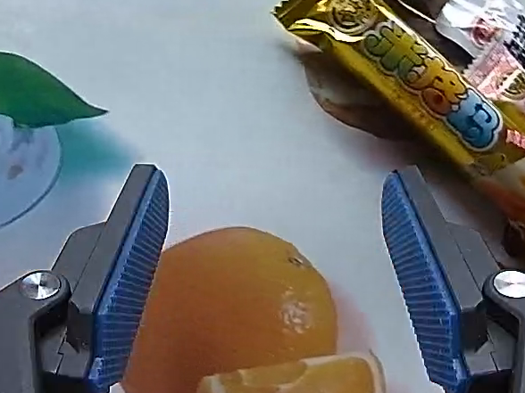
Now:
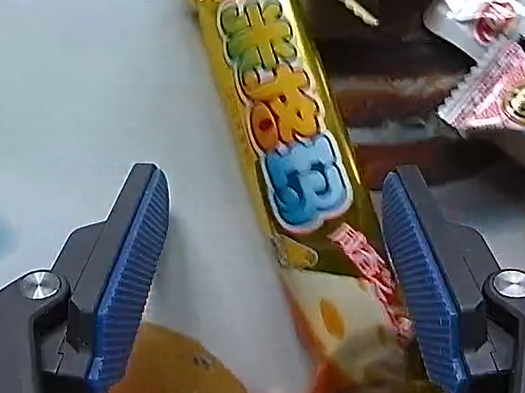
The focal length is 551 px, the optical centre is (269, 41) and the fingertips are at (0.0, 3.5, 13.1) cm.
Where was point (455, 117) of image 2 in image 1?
[462, 91]
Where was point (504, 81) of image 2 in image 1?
[495, 70]
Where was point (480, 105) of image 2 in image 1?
[480, 84]
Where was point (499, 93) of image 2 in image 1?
[493, 77]
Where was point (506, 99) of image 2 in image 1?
[498, 81]
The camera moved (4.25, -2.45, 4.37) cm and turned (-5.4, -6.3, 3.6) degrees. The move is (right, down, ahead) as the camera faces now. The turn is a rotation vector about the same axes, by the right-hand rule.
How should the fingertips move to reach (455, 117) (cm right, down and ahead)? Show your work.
Same point in image 1: (462, 91)
Lens distortion: small
Without the rotation = (462, 91) rotated by (5.4, 6.3, -3.6) degrees = (534, 25)
Disparity in y = 25 − 117 = -92 px
Pixels from centre = 25 − 41 = -16 px
Depth = (focal length × move down − pixels from centre × move ahead) ÷ disparity = (551 × (-2.45) − (-16) × 4.37) ÷ (-92) = (-1349.95 − (-69.92)) ÷ (-92) = -1280.03 ÷ (-92) = 13.9 cm
Right of the camera ≈ 4.9 cm
Down from the camera ≈ 2.0 cm
From the fingertips = (right, down, depth) − fingertips = (4.9, 2.0, 13.9) − (0.0, 3.5, 13.1) = (4.9, -1.5, 0.8) cm
Would the fingertips close on that exact spot? maybe
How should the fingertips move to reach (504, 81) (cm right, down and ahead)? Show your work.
Same point in image 1: (495, 70)
Lens distortion: large, but it mostly cancels out here
Without the rotation = (495, 70) rotated by (5.4, 6.3, -3.6) degrees = (569, 1)
Disparity in y = 1 − 81 = -80 px
Pixels from centre = 1 − 41 = -40 px
Depth = (focal length × move down − pixels from centre × move ahead) ÷ disparity = (551 × (-2.45) − (-40) × 4.37) ÷ (-80) = (-1349.95 − (-174.8)) ÷ (-80) = -1175.15 ÷ (-80) = 14.7 cm
Right of the camera ≈ 6.7 cm
Down from the camera ≈ 1.2 cm
From the fingertips = (right, down, depth) − fingertips = (6.7, 1.2, 14.7) − (0.0, 3.5, 13.1) = (6.7, -2.3, 1.6) cm
Would the fingertips close on that exact spot? no
